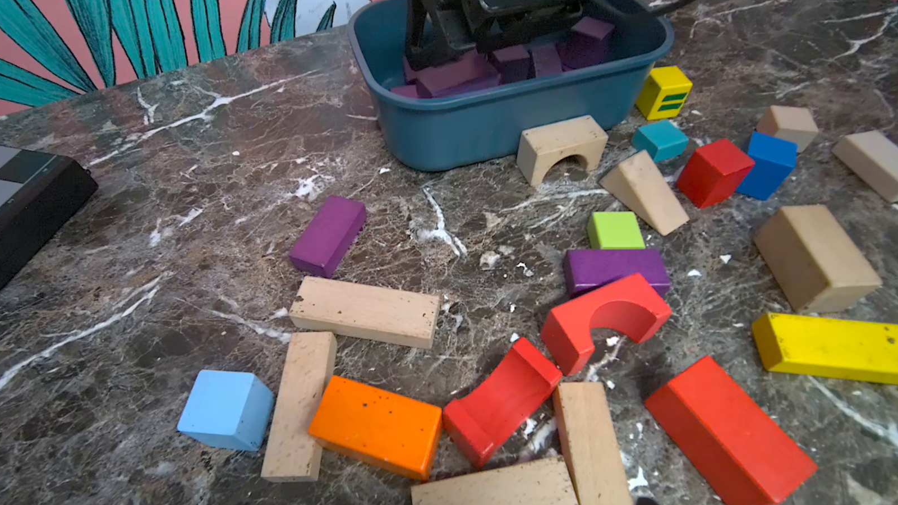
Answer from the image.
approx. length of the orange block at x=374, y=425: 6 centimeters
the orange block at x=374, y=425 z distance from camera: 18 centimeters
